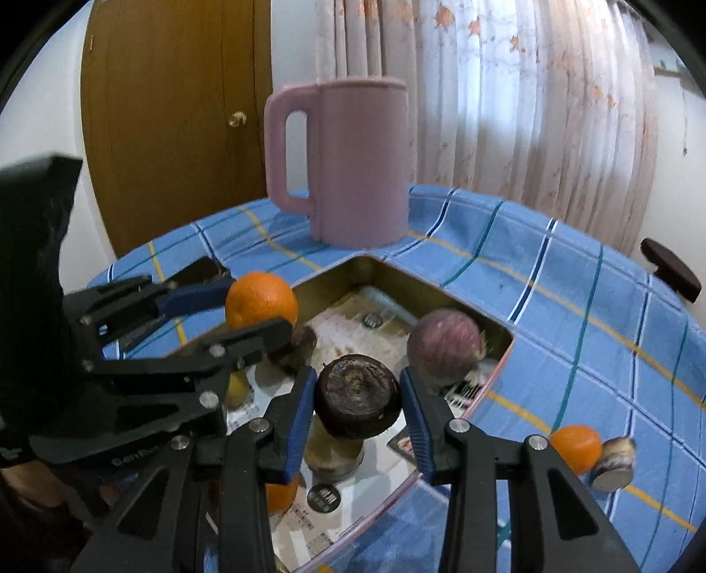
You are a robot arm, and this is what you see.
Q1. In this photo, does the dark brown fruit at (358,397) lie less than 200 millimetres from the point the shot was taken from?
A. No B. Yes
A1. B. Yes

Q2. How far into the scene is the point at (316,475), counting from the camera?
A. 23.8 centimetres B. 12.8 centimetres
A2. B. 12.8 centimetres

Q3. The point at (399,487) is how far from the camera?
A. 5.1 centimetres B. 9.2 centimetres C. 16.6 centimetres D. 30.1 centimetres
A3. B. 9.2 centimetres

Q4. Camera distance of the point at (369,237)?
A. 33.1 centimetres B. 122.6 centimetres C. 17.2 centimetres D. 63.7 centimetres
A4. A. 33.1 centimetres

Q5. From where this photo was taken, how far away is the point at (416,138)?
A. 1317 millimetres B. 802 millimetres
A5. B. 802 millimetres

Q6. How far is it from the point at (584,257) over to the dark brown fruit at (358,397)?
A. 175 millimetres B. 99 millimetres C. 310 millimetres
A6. C. 310 millimetres

